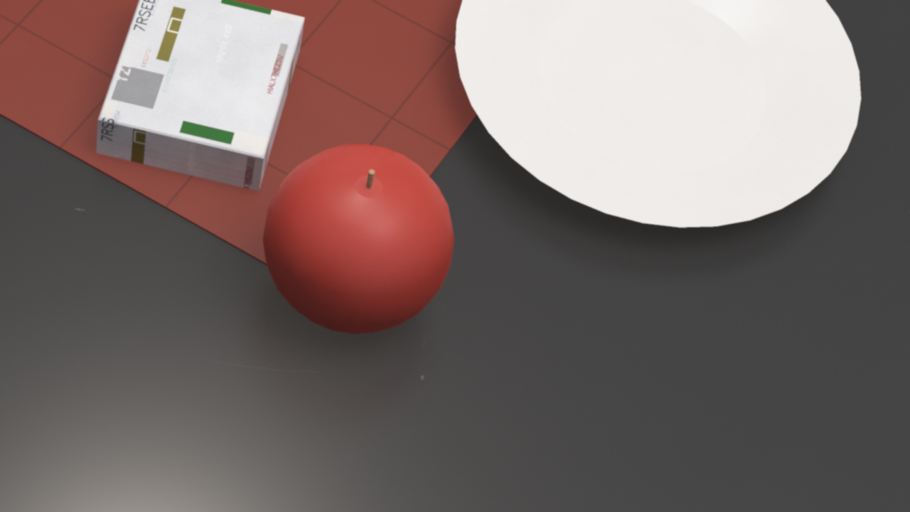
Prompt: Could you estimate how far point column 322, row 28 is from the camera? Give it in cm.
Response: 124.0

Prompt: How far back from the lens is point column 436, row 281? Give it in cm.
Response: 111.1

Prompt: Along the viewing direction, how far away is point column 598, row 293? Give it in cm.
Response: 117.5

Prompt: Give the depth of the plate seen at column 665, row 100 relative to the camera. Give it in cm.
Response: 124.0

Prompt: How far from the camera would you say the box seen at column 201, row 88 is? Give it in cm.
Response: 117.5

